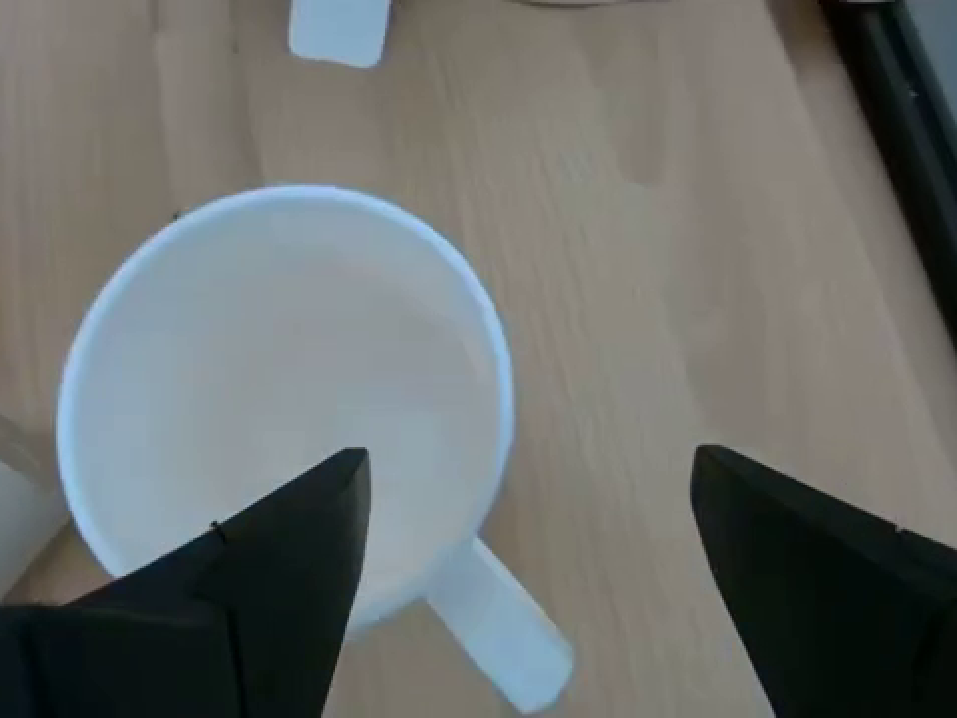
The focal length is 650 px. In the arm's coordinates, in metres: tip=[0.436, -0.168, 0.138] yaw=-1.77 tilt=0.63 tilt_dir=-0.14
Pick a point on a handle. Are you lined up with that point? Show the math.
Handle: pixel (507, 635)
Going straight down, the gripper lands at: (514, 500)
Offset right in the image ≈ -0.004 m
Offset up in the image ≈ -0.026 m
Image right, in the arm's axes = (cos(yaw), sin(yaw)) = (cos(-1.77), sin(-1.77)) = (-0.198, -0.980)
Image up, in the arm's axes = (-sin(yaw), cos(yaw)) = (0.980, -0.198)
Move = offset right × image right + offset up × image up = -0.004 × (-0.198, -0.980) + (-0.026) × (0.980, -0.198) = (-0.025, 0.009) m
Goal = tip + move = (0.436, -0.168) + (-0.025, 0.009) = (0.411, -0.159) m
Distance to move = √((-0.025)² + 0.009²) = 0.027 m
Lined up (within 0.02 m)? 0.027 ≥ 0.02, so no
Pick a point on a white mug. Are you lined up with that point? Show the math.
White mug: pixel (290, 338)
Going straight down, the gripper lands at: (514, 500)
Offset right in the image ≈ -0.049 m
Offset up in the image ≈ 0.031 m
Image right, in the arm's axes = (cos(yaw), sin(yaw)) = (cos(-1.77), sin(-1.77)) = (-0.198, -0.980)
Image up, in the arm's axes = (-sin(yaw), cos(yaw)) = (0.980, -0.198)
Move = offset right × image right + offset up × image up = -0.049 × (-0.198, -0.980) + 0.031 × (0.980, -0.198) = (0.040, 0.042) m
Goal = tip + move = (0.436, -0.168) + (0.040, 0.042) = (0.476, -0.126) m
Distance to move = √(0.040² + 0.042²) = 0.058 m
Lined up (within 0.02 m)? 0.058 ≥ 0.02, so no
